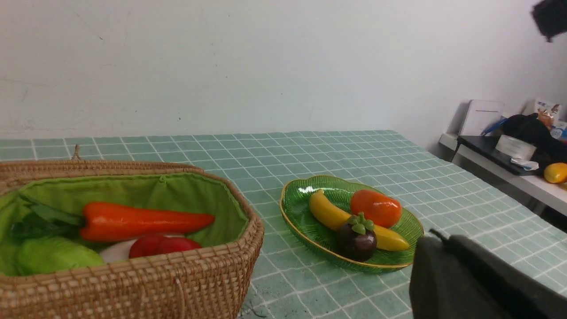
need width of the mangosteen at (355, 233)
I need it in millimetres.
approx. 55 mm
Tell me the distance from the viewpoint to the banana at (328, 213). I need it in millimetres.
approx. 631 mm
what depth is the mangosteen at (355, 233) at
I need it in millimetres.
approx. 569 mm
